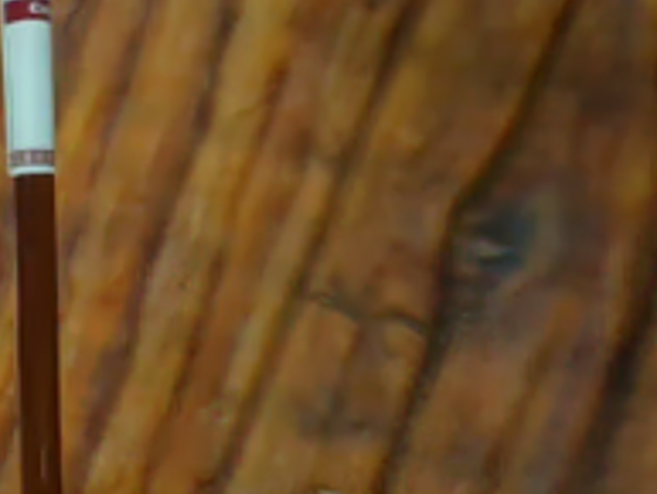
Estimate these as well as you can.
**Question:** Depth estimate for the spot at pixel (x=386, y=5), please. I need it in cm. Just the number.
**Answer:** 49.6

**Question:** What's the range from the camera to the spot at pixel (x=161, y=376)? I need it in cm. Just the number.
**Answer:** 48.0

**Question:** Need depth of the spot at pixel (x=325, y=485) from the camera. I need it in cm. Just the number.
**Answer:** 47.7

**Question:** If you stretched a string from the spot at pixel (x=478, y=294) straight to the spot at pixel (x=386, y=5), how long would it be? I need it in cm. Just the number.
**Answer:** 9.5

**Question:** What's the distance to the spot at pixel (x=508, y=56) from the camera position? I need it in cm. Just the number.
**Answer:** 49.5

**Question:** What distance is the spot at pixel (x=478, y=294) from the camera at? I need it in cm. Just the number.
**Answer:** 48.6

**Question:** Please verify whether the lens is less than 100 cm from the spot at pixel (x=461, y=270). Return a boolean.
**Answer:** true

